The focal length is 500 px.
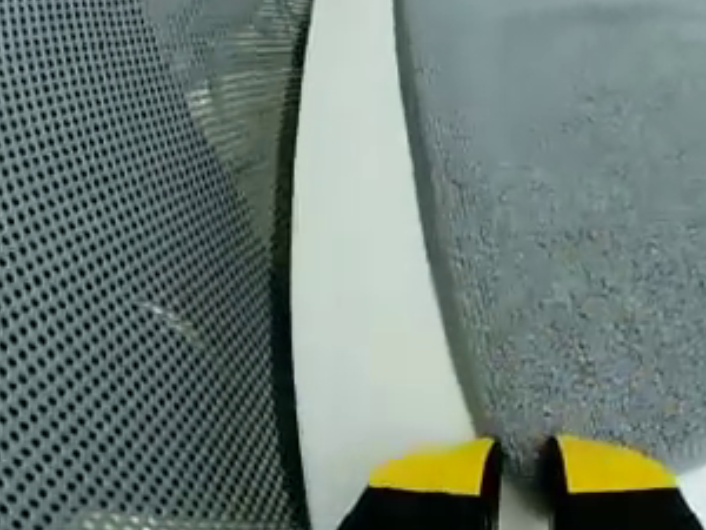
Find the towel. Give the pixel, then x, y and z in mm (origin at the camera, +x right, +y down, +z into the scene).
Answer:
(671,140), at (116, -46, 152)

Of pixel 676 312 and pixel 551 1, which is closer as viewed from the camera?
pixel 676 312

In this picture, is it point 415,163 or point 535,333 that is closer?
point 535,333

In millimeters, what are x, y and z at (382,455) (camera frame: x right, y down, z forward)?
(5, 52, 129)

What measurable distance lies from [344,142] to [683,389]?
0.141m

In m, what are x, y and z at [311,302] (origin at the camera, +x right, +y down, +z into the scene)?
(-0.013, 0.011, 0.153)

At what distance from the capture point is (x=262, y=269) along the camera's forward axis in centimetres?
17.0

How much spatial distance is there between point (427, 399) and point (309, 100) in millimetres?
123

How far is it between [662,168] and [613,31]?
0.080 m

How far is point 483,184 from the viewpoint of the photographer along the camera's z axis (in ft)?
0.523

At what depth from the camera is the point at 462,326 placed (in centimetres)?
14.0

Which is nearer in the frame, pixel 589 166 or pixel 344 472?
pixel 344 472

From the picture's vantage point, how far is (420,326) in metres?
0.143

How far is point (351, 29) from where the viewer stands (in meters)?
0.209

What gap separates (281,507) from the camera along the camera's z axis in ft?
0.447

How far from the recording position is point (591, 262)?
0.458ft

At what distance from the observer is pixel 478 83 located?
180 millimetres

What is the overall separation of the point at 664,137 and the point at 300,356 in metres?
0.150
